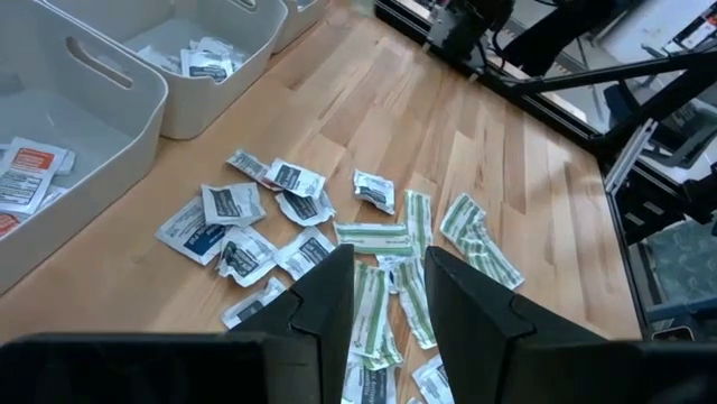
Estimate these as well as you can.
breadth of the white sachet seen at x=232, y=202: 5.0 centimetres
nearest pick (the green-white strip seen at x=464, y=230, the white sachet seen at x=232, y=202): the white sachet
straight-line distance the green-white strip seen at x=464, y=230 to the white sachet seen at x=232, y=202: 26.5 centimetres
